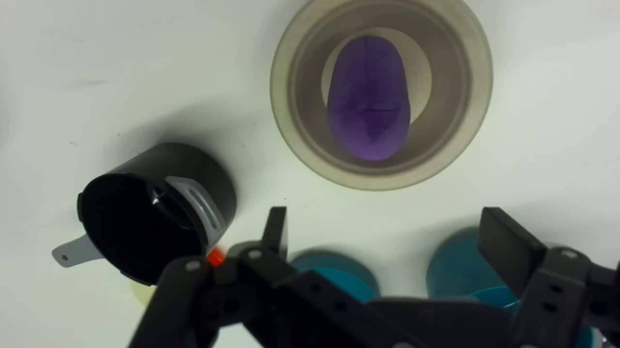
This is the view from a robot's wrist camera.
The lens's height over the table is 29.9 centimeters.
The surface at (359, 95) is 6.4 centimeters above the table.
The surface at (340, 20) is 2.6 centimeters above the table.
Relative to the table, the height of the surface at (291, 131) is 3.8 centimeters.
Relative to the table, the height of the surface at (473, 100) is 3.5 centimeters.
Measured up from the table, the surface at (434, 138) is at 3.4 centimeters.
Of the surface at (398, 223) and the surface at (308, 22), the surface at (398, 223) is lower.
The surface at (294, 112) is 3.5 centimeters above the table.
